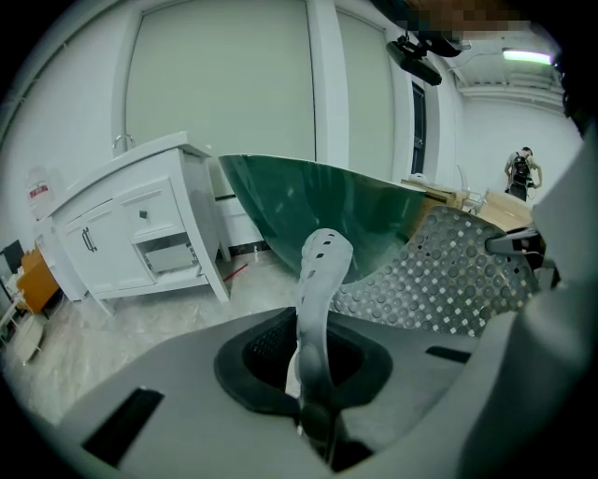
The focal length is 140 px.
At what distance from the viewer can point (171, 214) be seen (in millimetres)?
425

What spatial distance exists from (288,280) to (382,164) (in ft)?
5.263

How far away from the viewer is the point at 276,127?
0.913 m

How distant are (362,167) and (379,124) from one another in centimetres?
54.6

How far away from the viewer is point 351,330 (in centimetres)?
6.9

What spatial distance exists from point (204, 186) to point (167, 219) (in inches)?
10.84

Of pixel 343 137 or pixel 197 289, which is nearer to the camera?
pixel 197 289

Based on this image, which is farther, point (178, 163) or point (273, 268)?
point (273, 268)

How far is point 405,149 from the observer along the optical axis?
1224 millimetres

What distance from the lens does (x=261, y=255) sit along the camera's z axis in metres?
0.821

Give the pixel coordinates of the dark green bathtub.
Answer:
(346, 202)

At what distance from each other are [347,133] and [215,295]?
1395 mm

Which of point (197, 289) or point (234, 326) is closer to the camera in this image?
point (234, 326)

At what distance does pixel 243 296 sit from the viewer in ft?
1.852

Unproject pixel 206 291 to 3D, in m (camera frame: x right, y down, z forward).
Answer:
(-0.432, 0.247, 0.585)

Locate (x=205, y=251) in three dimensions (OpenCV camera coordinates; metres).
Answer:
(-0.376, 0.048, 0.515)

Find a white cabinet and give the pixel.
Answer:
(140, 224)

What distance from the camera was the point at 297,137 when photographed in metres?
1.002

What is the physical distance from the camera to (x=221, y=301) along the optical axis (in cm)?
53.7
